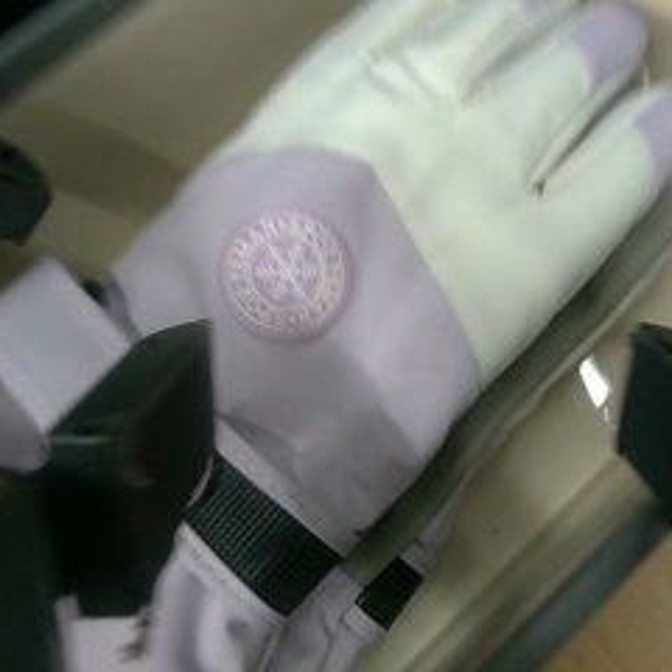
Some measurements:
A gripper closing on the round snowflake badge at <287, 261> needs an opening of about 1.1 in.
